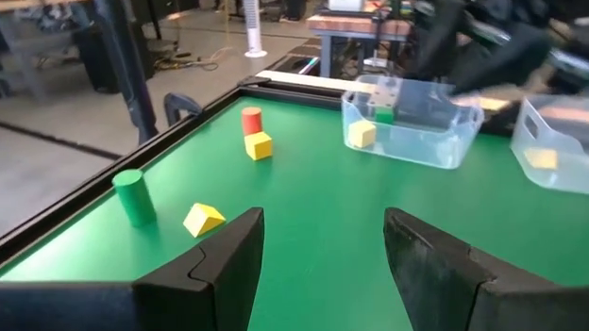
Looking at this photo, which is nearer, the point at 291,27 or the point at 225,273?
the point at 225,273

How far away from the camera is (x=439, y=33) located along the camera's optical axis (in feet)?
0.914

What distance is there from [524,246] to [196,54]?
408.9 centimetres

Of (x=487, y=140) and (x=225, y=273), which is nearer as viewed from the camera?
(x=225, y=273)

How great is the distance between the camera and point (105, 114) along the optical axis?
2658 millimetres

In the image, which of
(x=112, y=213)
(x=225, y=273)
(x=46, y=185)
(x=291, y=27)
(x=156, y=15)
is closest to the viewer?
(x=225, y=273)

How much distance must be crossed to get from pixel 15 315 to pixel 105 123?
9.631ft

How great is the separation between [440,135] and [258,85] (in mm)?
421

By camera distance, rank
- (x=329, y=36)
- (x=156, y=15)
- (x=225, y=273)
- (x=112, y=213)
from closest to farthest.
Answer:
1. (x=225, y=273)
2. (x=112, y=213)
3. (x=329, y=36)
4. (x=156, y=15)

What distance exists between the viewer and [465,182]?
1.361ft

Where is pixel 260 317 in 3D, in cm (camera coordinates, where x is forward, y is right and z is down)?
(26.6, -3.0, 13.3)

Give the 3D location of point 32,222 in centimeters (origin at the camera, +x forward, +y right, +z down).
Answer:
(34.6, -29.6, 6.4)

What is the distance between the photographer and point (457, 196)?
1.283 feet

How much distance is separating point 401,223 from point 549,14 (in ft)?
0.941

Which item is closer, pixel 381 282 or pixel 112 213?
pixel 381 282

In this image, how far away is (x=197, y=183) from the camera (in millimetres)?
427

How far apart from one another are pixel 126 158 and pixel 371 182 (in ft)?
1.169

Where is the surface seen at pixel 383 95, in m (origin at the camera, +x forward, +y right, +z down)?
(0.555, 0.163, -0.127)

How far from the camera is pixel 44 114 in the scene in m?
2.679

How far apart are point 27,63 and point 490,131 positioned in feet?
11.899

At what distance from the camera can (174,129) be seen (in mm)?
524

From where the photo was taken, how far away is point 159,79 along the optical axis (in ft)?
10.895

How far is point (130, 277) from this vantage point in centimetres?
30.3
